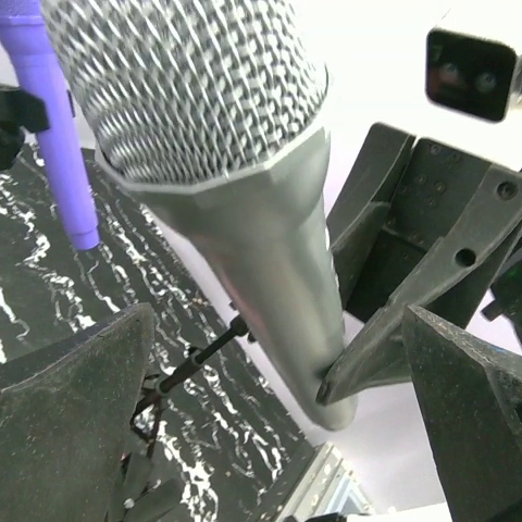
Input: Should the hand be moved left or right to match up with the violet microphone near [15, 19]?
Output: Left.
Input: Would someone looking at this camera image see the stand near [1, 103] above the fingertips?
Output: Yes.
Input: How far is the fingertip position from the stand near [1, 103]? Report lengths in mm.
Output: Roughly 340 millimetres.
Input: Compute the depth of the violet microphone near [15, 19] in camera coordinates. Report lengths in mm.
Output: Roughly 309 millimetres.
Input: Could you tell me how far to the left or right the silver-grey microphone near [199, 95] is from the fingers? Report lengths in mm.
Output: Left by 10 millimetres.
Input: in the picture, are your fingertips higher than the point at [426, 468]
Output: Yes.
